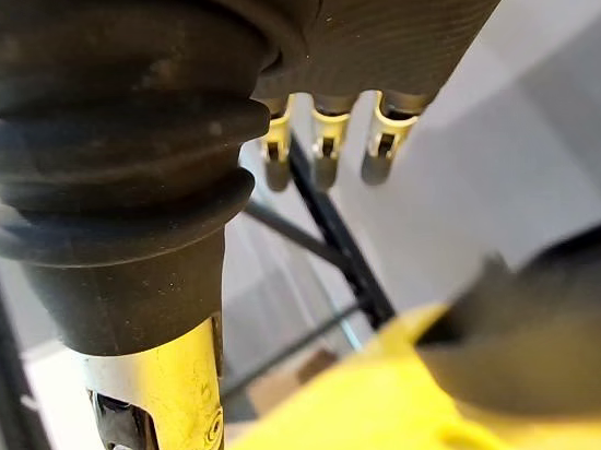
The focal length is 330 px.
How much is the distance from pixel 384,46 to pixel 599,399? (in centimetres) ~23.3 cm.
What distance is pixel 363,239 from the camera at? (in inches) ~35.2 in.
